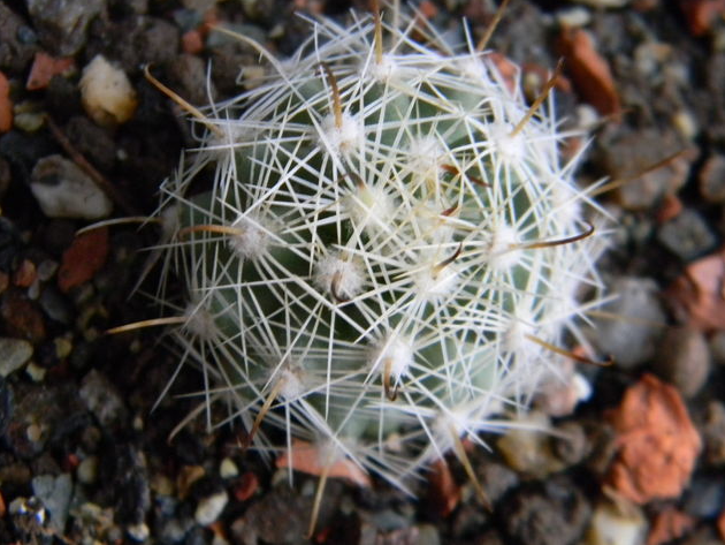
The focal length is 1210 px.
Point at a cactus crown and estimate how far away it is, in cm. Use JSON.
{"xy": [375, 248], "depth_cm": 5.5}
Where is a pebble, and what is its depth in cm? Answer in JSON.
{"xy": [635, 325], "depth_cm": 7.3}
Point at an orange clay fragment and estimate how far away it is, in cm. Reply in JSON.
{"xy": [653, 443], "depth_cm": 7.0}
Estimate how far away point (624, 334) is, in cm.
7.3
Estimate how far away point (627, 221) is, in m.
0.076
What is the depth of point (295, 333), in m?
0.057
